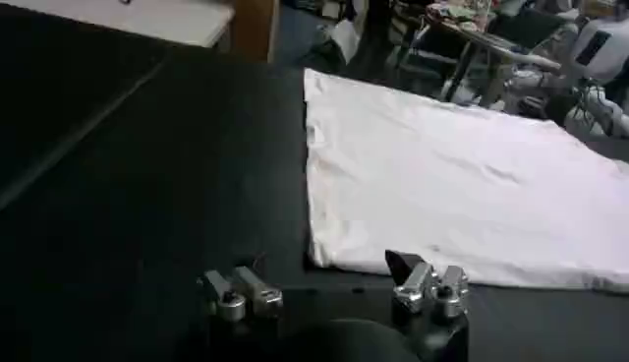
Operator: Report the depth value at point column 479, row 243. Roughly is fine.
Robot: 0.33 m
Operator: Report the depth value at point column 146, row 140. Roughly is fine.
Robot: 0.38 m
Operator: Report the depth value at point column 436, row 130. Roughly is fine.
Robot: 0.55 m
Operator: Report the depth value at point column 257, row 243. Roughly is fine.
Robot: 0.28 m
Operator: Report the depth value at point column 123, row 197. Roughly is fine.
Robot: 0.30 m
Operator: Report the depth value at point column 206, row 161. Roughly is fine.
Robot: 0.37 m
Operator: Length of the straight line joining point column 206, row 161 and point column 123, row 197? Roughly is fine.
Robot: 0.10 m
